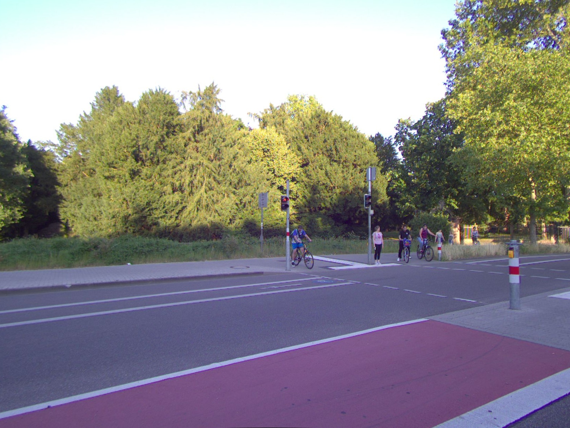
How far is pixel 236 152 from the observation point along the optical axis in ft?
118

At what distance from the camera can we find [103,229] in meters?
31.5

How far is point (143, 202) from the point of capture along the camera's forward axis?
3094 centimetres

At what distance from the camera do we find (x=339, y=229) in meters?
41.2

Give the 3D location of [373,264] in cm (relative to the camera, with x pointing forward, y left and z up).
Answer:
(1512, -375, -209)

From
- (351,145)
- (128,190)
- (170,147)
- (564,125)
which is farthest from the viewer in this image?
(351,145)

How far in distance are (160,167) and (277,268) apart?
2583 centimetres

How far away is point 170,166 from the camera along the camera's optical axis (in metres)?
34.4

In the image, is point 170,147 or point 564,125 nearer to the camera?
point 564,125

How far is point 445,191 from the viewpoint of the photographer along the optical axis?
49.7 m

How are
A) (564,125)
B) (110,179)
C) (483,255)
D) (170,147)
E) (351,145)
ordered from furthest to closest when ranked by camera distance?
(351,145) > (170,147) > (110,179) > (564,125) > (483,255)

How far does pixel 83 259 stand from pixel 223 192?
21.6 metres

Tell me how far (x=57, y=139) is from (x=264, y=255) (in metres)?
35.4

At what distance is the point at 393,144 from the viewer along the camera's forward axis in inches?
2373

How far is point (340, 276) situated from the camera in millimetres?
11313

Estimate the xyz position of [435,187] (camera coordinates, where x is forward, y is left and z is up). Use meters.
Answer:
(47.77, -20.10, 3.36)

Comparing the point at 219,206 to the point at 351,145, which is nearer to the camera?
the point at 219,206

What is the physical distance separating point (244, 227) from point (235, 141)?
10372 millimetres

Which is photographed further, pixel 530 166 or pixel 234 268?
pixel 530 166

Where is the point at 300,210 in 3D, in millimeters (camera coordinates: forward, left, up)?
(38898, -1686, 306)

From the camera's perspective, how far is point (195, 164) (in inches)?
1372

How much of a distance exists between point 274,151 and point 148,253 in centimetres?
2533

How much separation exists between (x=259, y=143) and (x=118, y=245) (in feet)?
85.5
